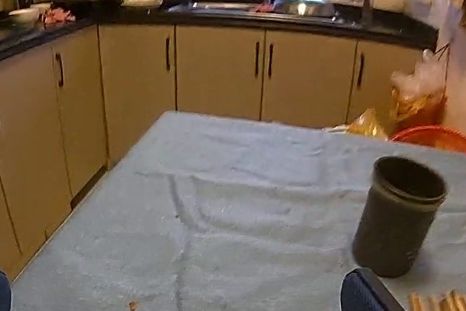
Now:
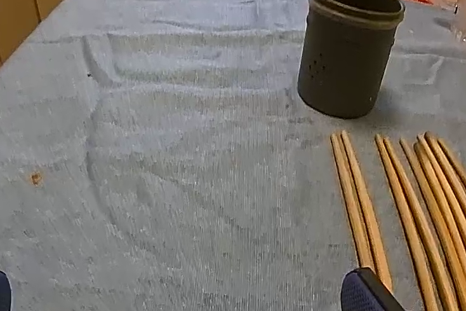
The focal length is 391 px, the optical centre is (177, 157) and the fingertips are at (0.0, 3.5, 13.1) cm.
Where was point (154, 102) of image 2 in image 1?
[234, 252]
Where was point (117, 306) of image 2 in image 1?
out of view
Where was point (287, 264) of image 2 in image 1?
out of view
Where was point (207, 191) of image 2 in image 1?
out of view
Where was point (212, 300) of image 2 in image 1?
out of view
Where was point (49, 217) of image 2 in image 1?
out of view
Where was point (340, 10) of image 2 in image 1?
[396, 195]
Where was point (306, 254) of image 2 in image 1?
out of view
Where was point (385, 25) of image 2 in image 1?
[429, 207]
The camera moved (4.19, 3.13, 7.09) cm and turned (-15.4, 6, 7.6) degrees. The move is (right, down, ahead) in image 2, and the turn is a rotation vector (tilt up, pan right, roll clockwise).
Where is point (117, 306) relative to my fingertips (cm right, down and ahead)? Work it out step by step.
Match in image 1: out of view, so can't triangulate
Depth ≈ 20.3 cm
Right of the camera ≈ -3.3 cm
Down from the camera ≈ 8.2 cm
Offset = (right, down, depth) − fingertips = (-3.3, 8.2, 20.3) − (0.0, 3.5, 13.1) = (-3.3, 4.7, 7.2) cm
Would the fingertips close on that exact spot? no
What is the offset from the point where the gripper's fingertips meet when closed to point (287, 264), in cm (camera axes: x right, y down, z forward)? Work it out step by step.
Match in image 1: out of view, so can't triangulate
Depth ≈ 21.7 cm
Right of the camera ≈ 6.5 cm
Down from the camera ≈ 6.3 cm
Offset = (right, down, depth) − fingertips = (6.5, 6.3, 21.7) − (0.0, 3.5, 13.1) = (6.5, 2.8, 8.6) cm
Would the fingertips close on that exact spot? no
